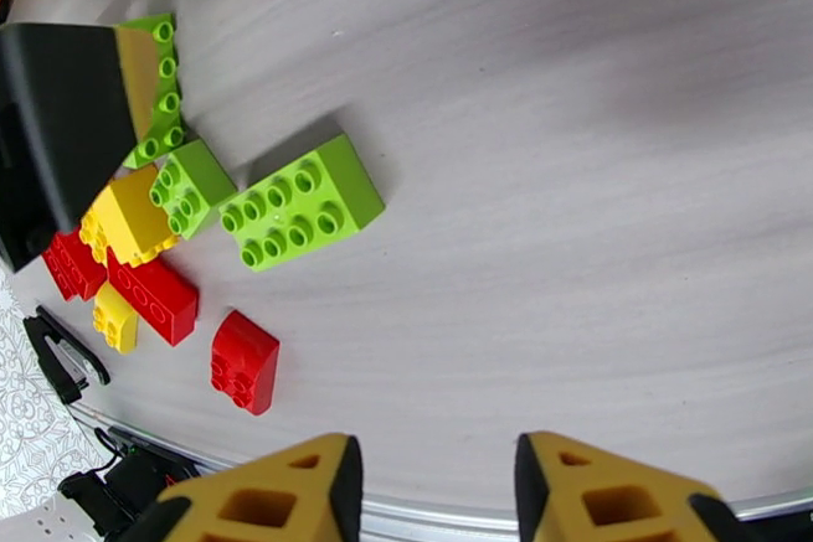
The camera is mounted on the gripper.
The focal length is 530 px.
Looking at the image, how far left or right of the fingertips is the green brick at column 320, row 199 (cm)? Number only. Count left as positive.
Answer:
+4.5
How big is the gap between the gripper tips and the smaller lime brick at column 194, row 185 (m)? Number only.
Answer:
0.164
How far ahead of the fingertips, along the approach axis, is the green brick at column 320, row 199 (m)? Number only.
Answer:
0.098
